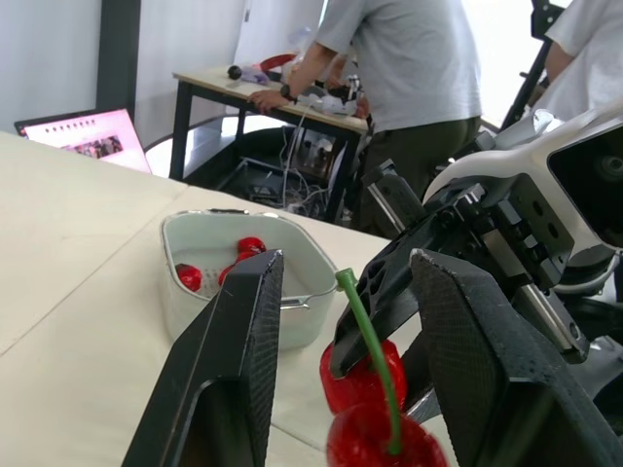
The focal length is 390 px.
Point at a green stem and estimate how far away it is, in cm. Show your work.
Position in the image: (367, 341)
Opposite edges: (345, 268), (400, 445)
Size in pixels = √((400 - 345)² + (445 - 268)²) = 185 px
Real size ≈ 4.3 cm
Distance from the camera = focal length × real size / size in pixels = 390 × 4.3 / 185 = 9.1 cm
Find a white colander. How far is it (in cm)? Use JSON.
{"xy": [200, 297], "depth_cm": 28.2}
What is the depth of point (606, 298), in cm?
32.0
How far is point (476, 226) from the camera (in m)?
0.14
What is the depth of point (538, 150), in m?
0.14
